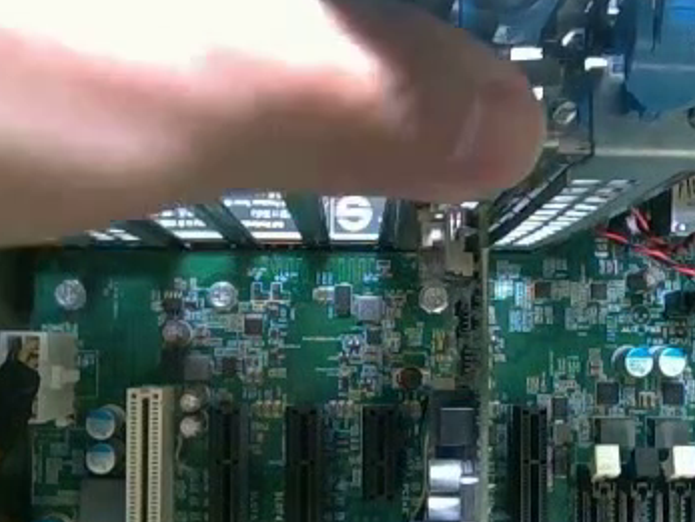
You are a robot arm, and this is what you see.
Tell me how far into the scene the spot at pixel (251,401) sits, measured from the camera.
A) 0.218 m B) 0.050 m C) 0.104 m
A) 0.218 m
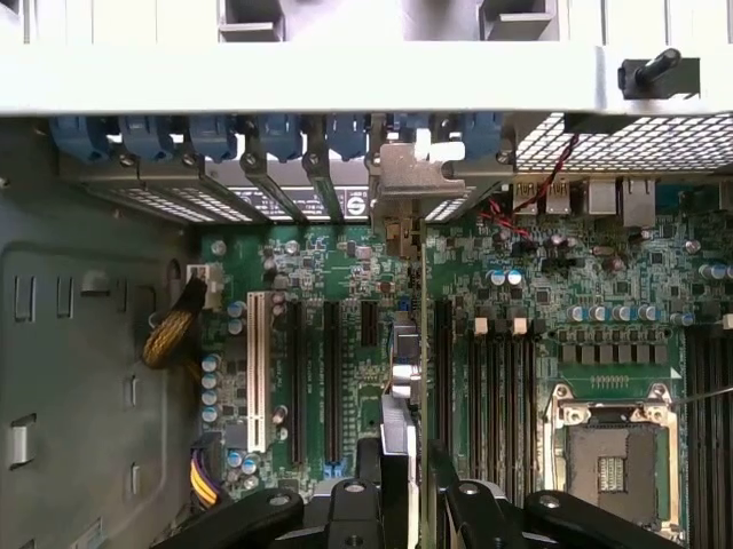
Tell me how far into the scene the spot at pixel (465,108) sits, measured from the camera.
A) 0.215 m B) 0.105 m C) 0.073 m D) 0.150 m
B) 0.105 m
